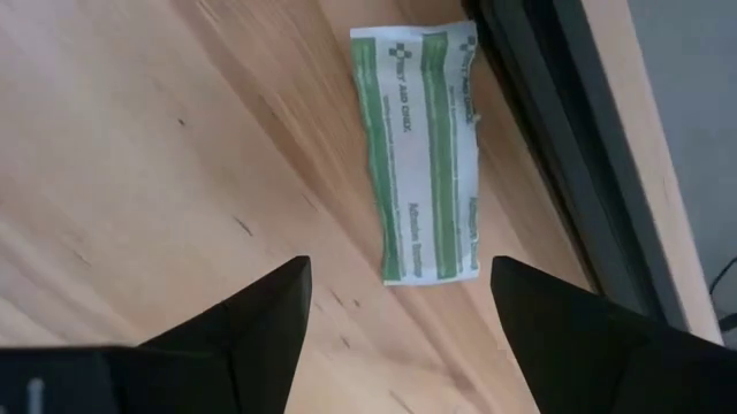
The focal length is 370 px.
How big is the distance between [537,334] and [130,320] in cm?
13.6

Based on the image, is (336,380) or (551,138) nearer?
(551,138)

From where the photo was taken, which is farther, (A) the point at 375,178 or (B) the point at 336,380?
(B) the point at 336,380

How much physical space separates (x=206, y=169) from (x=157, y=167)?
0.047 ft

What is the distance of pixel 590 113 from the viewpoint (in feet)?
0.325

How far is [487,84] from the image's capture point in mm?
106

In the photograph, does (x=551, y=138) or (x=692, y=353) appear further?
(x=551, y=138)

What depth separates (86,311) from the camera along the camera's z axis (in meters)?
0.132

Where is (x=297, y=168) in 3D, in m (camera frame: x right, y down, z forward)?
(-0.023, -0.013, 0.115)

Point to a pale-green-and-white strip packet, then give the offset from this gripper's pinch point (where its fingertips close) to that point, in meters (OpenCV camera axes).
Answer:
(420, 201), offset (0.006, -0.022, 0.011)

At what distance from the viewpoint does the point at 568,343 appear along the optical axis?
0.073 metres

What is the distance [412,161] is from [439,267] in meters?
0.039

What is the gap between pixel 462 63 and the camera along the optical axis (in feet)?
0.331

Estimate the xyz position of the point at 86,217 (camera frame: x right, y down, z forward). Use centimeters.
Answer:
(-9.0, 0.2, 11.7)

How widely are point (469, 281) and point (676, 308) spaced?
68 mm

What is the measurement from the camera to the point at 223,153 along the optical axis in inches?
4.38

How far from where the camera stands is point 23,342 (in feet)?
0.447

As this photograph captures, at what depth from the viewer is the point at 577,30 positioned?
87mm
